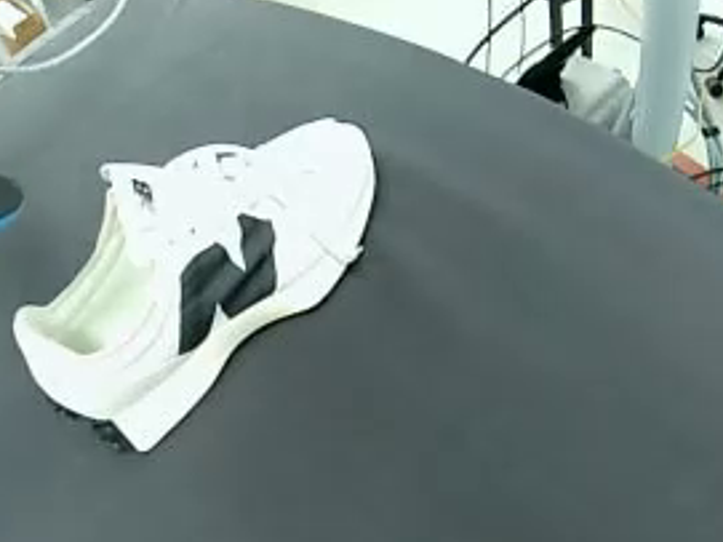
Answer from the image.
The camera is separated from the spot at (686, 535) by 252 millimetres.
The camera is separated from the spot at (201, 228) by 330 millimetres.
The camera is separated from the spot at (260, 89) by 573 millimetres.
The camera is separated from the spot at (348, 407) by 339 millimetres.
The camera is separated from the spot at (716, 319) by 325 millimetres.
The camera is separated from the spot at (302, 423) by 338 millimetres.
